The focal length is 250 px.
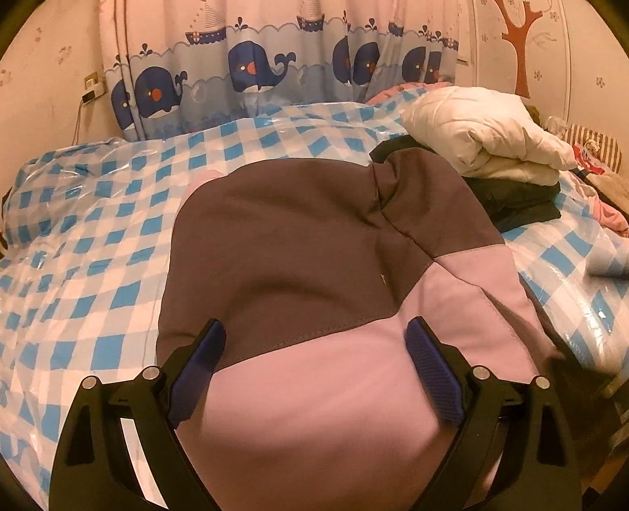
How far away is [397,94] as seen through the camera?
867mm

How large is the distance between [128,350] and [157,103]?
0.964 metres

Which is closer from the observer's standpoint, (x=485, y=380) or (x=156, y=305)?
(x=485, y=380)

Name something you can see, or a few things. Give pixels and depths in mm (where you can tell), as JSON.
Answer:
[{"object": "blue checked bed cover", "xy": [95, 254]}, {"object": "white padded jacket", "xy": [485, 133], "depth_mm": 259}, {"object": "whale-print curtain", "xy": [276, 73], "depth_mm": 743}]

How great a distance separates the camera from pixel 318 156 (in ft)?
1.901

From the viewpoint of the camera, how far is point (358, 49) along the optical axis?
0.764 meters

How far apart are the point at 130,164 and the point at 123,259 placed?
0.487 m

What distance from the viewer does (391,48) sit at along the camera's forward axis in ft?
2.592

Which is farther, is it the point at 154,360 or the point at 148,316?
the point at 148,316

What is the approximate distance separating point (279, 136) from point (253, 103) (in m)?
0.273

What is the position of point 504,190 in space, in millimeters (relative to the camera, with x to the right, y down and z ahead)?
(293, -100, 290)

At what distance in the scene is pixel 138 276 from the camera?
28.6 centimetres

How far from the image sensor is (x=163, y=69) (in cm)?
62.7

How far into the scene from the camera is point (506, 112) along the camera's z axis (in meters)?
0.251

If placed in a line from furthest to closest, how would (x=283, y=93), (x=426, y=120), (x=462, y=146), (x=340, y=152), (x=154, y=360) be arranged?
(x=283, y=93), (x=340, y=152), (x=426, y=120), (x=462, y=146), (x=154, y=360)

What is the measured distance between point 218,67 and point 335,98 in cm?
48.9

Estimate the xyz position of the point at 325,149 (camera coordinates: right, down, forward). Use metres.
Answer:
(0.027, -0.262, 0.577)

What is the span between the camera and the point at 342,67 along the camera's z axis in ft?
2.483
